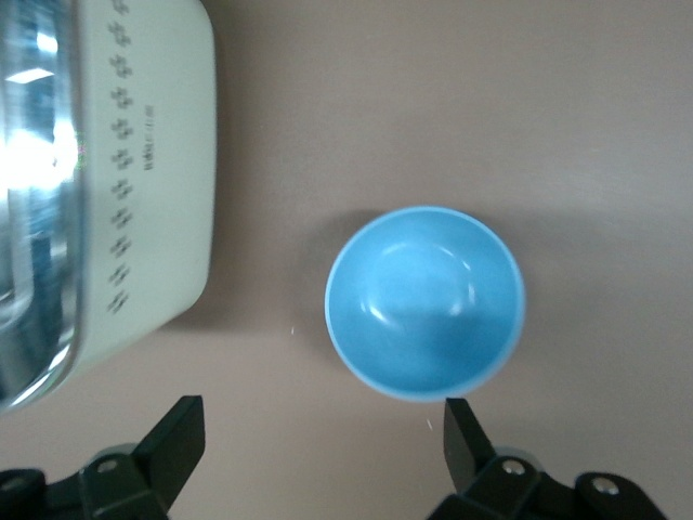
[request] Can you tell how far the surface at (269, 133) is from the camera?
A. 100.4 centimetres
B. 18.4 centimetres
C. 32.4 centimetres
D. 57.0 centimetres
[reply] C. 32.4 centimetres
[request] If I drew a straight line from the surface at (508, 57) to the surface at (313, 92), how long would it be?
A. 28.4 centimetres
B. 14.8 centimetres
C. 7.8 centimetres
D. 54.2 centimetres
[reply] B. 14.8 centimetres
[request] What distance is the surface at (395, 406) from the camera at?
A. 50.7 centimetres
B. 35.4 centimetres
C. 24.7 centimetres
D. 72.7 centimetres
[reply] B. 35.4 centimetres
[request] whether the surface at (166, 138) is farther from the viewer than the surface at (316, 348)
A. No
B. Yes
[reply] A. No
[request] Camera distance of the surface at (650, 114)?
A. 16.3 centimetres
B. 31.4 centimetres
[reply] B. 31.4 centimetres
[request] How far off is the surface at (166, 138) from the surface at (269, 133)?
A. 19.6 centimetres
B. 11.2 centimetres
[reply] B. 11.2 centimetres
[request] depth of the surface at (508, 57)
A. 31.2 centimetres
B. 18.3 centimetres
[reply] A. 31.2 centimetres
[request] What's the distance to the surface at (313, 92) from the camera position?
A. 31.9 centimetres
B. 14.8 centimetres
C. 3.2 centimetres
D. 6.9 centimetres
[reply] A. 31.9 centimetres
